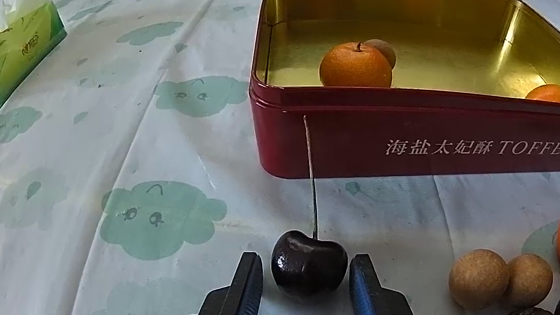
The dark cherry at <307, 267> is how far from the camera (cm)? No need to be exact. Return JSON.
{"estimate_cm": 11}
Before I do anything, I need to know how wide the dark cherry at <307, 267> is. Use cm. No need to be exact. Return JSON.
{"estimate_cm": 3}
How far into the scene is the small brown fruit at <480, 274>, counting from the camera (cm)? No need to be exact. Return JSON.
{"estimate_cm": 11}
